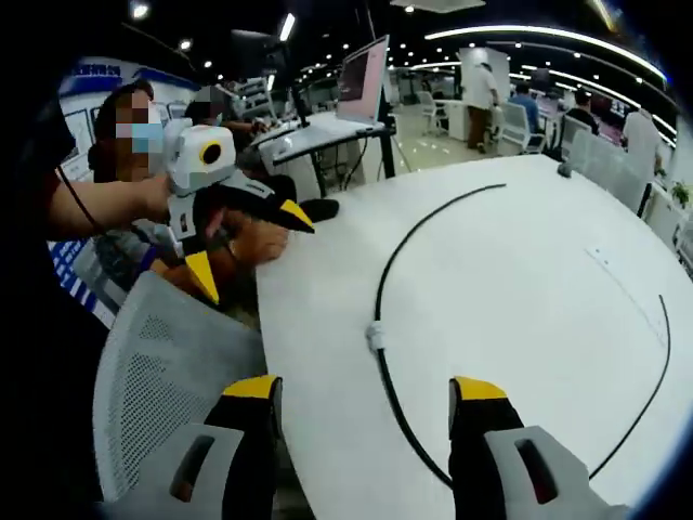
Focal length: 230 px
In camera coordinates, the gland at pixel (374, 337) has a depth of 22.0 cm.
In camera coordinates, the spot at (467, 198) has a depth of 35.4 cm.
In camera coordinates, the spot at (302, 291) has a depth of 27.6 cm.
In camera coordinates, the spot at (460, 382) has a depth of 8.8 cm.
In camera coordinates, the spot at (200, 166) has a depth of 16.0 cm.
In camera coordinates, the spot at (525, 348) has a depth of 17.8 cm.
